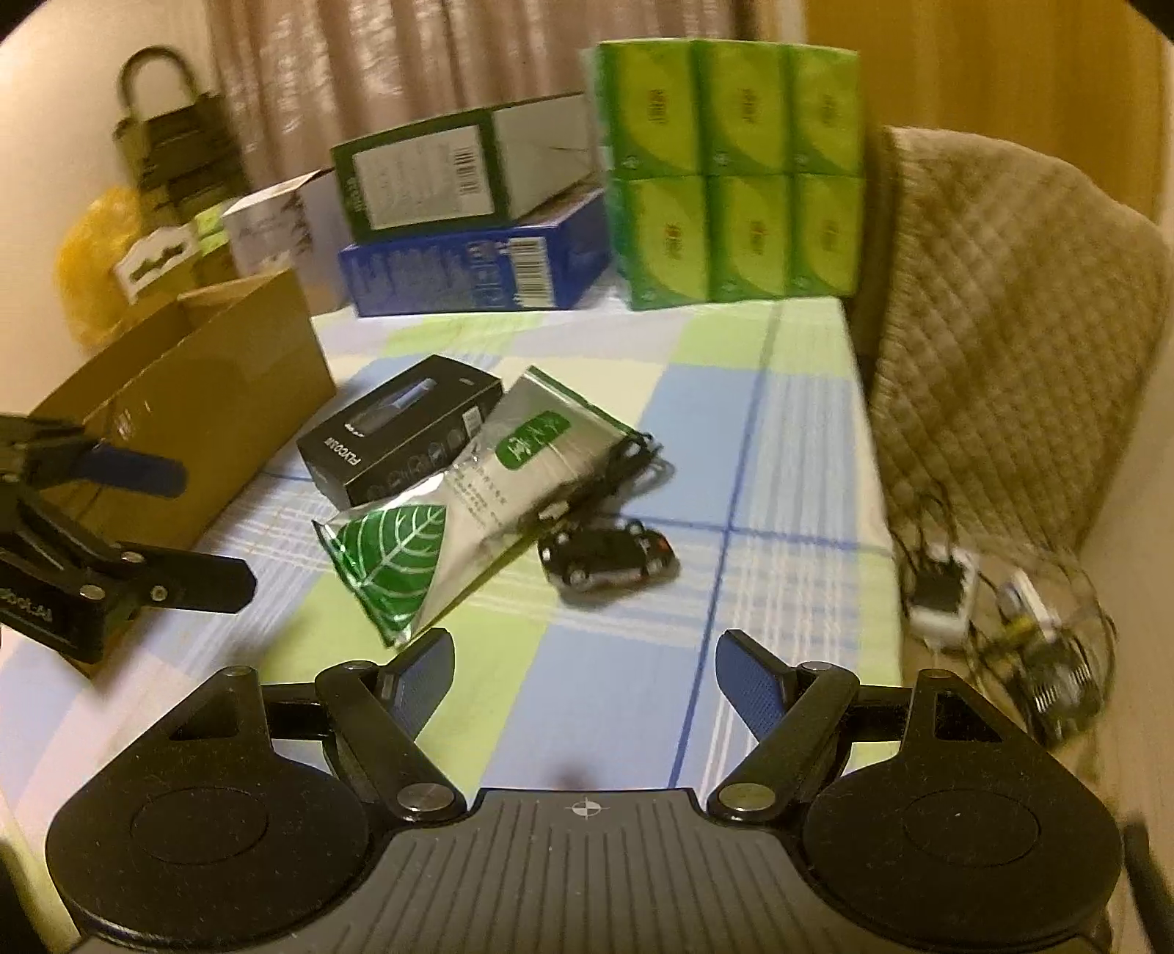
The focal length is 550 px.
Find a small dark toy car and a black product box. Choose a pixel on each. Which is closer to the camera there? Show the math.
Small dark toy car: at (585, 558), depth ≈ 26.4 cm
Black product box: at (405, 428), depth ≈ 32.3 cm
Depths: 26.4 < 32.3
Closer to the camera: small dark toy car
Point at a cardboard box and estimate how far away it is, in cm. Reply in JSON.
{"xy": [544, 260], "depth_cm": 48.6}
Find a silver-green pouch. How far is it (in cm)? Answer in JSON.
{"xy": [405, 555], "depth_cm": 26.8}
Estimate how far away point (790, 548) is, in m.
0.275
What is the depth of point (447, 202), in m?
0.468
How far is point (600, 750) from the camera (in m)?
0.209
